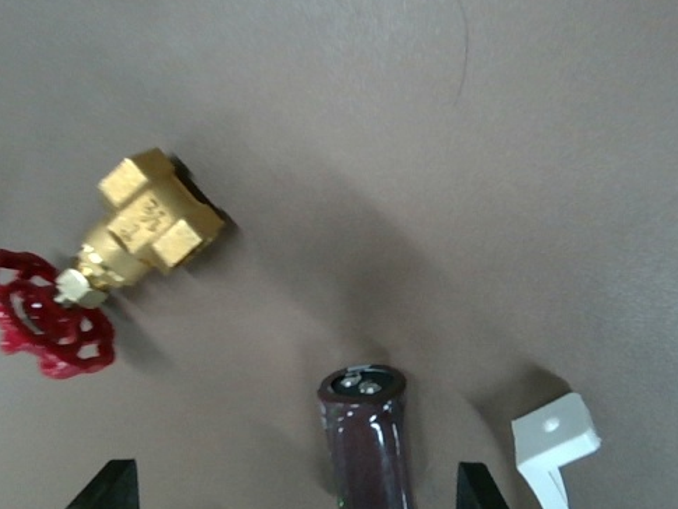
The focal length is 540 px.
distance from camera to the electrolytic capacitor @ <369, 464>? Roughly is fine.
0.17 m, roughly.

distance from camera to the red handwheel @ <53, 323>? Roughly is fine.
0.17 m, roughly.

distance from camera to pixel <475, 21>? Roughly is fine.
0.16 m, roughly.

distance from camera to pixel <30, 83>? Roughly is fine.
0.19 m, roughly.

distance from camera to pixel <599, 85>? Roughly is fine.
0.16 m, roughly.

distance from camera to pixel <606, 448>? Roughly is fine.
0.18 m, roughly.

